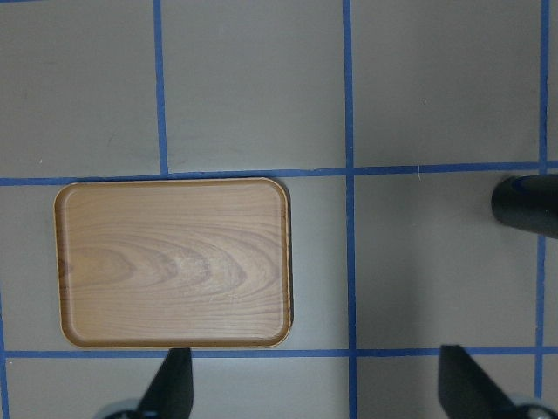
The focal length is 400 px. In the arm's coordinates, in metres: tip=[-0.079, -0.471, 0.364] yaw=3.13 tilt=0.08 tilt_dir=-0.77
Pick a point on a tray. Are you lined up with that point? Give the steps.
Tray: at (169, 264)
Where the gripper would land: (306, 239)
Error right in the image ≈ -0.184 m
Error up in the image ≈ -0.032 m
Image right, in the arm's axes = (cos(yaw), sin(yaw)) = (cos(3.13), sin(3.13)) = (-1.000, 0.012)
Image up, in the arm's axes = (-sin(yaw), cos(yaw)) = (-0.012, -1.000)
Move = error right × image right + error up × image up = -0.184 × (-1.000, 0.012) + (-0.032) × (-0.012, -1.000) = (0.184, 0.030) m
Target = tip + move = (-0.079, -0.471) + (0.184, 0.030) = (0.105, -0.441) m
Length of the move = √(0.184² + 0.030²) = 0.186 m
Lined up (within 0.02 m)? 0.186 ≥ 0.02, so no
